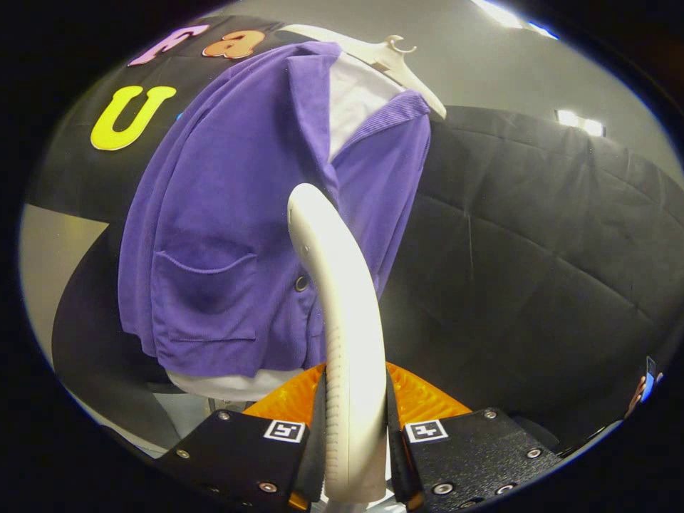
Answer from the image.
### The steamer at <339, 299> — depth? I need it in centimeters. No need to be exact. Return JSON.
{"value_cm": 12}

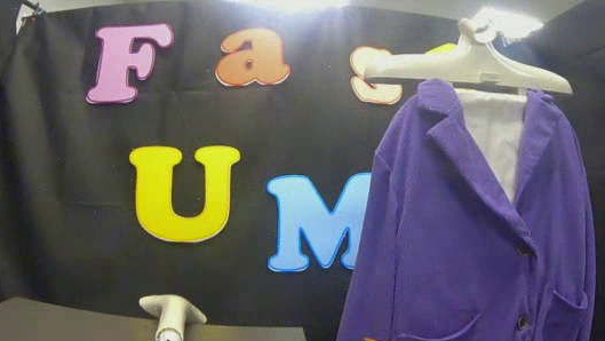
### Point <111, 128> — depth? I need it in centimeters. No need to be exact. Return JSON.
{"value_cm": 99}

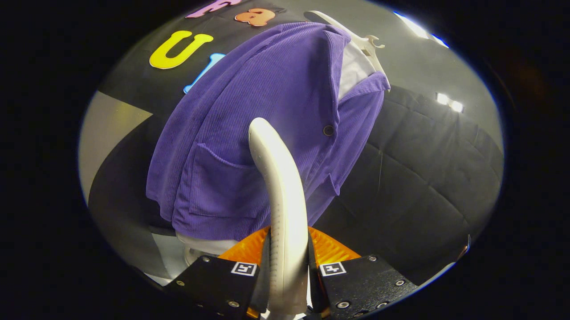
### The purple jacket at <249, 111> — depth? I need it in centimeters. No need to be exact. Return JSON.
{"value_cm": 19}

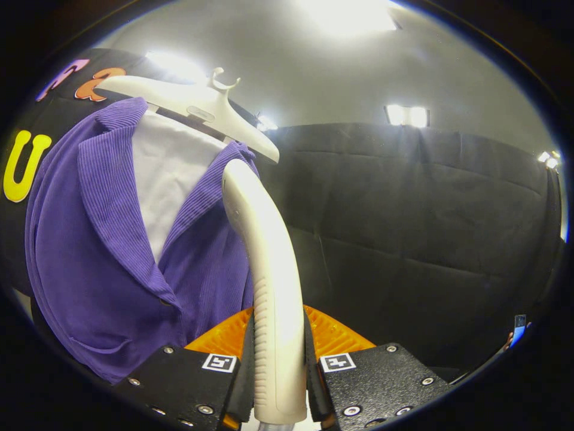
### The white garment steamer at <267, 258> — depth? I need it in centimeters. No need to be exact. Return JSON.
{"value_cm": 12}

